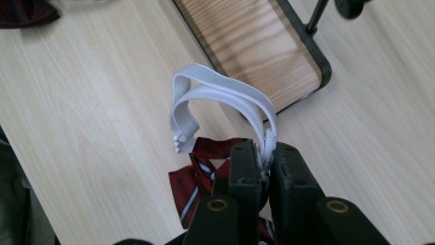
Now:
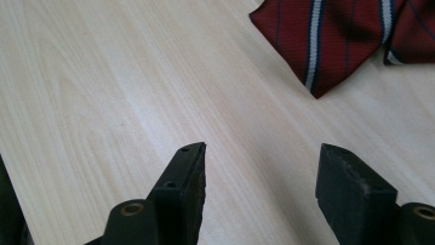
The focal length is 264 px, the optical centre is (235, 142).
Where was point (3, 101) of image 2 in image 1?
[30, 146]
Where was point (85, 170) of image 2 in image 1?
[99, 203]
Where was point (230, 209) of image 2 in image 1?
hidden
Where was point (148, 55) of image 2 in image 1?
[145, 129]
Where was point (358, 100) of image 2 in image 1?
hidden
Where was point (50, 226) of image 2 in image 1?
[74, 237]
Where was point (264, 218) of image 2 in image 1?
hidden
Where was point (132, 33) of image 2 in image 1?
[134, 112]
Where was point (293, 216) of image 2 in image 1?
hidden
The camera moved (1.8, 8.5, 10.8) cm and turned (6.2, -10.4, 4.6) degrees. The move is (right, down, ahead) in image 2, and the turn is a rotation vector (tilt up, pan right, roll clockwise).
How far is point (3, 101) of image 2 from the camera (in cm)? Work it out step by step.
Match in image 1: (30, 146)
Lens distortion: small
Corrected for the turn = (30, 146) rotated by (-6.2, 10.4, -4.6) degrees = (98, 186)
Parallax in x = 98 - 3 = 95 px
Pixels from centre = 98 - 235 = -137 px
Depth = (focal length * move right - pixels from centre * move ahead) / parallax = (264 * 1.8 - (-137) * 10.8) / 95 = (475.2 - (-1479.6)) / 95 = 1954.8 / 95 = 20.6 cm
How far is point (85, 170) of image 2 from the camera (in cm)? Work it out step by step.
Match in image 1: (99, 203)
Lens distortion: small
Corrected for the turn = (99, 203) rotated by (-6.2, 10.4, -4.6) degrees = (158, 237)
Parallax in x = 158 - 85 = 73 px
Pixels from centre = 158 - 235 = -77 px
Depth = (focal length * move right - pixels from centre * move ahead) / parallax = (264 * 1.8 - (-77) * 10.8) / 73 = (475.2 - (-831.6)) / 73 = 1306.8 / 73 = 17.9 cm
